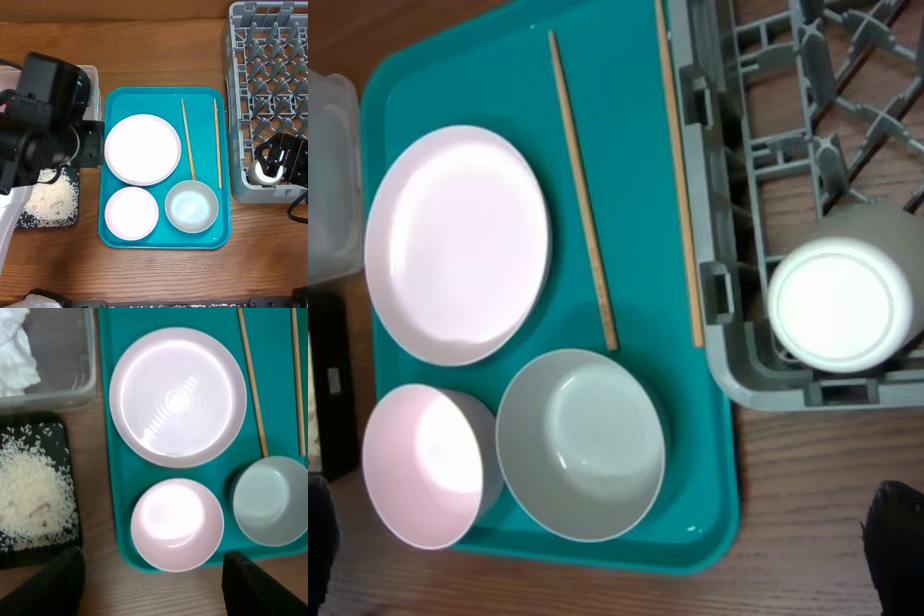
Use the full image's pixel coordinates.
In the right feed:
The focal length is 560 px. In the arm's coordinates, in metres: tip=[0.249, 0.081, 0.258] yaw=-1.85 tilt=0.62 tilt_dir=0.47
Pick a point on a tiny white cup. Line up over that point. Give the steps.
Tiny white cup: at (857, 293)
Where the gripper would land: (765, 388)
Error right in the image ≈ 0.038 m
Error up in the image ≈ 0.042 m
Image right, in the arm's axes = (cos(yaw), sin(yaw)) = (cos(-1.85), sin(-1.85)) = (-0.276, -0.961)
Image up, in the arm's axes = (-sin(yaw), cos(yaw)) = (0.961, -0.276)
Move = error right * image right + error up * image up = 0.038 * (-0.276, -0.961) + 0.042 * (0.961, -0.276) = (0.030, -0.048) m
Target = tip + move = (0.249, 0.081) + (0.030, -0.048) = (0.279, 0.033) m
Length of the move = sqrt(0.030^2 + (-0.048)^2) = 0.057 m
Already lined up (within 0.02 m)? 0.057 >= 0.02, so no
